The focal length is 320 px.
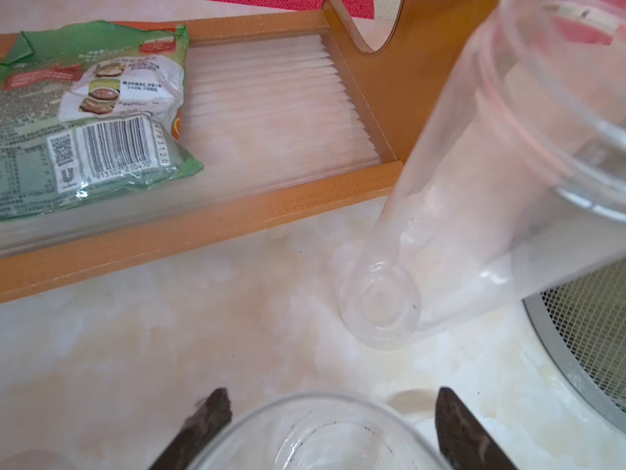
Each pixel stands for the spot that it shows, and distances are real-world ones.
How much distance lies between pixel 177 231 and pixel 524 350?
22.6 centimetres

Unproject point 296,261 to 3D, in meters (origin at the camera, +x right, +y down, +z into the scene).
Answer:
(-0.011, 0.016, 0.214)

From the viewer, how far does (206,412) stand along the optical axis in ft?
0.28

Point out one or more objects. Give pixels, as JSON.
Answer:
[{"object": "tall jar", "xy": [527, 162]}, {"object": "short jar", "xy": [326, 463]}]

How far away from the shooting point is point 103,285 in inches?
7.72

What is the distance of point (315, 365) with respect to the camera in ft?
0.62

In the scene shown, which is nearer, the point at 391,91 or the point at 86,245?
the point at 86,245

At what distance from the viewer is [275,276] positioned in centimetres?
20.8

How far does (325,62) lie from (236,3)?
129 mm

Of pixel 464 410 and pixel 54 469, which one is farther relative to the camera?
pixel 54 469

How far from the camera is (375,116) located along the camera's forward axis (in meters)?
0.24

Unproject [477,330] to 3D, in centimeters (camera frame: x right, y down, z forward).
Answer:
(10.7, 5.8, 20.6)

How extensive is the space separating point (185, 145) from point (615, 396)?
30.8cm

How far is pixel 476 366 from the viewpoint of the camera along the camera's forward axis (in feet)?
0.65

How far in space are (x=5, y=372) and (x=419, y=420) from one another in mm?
217

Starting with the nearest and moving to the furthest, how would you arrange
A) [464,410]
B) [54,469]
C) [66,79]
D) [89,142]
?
[464,410], [54,469], [89,142], [66,79]

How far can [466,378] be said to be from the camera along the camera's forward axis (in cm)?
19.3

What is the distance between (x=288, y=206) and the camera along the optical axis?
20.6 cm
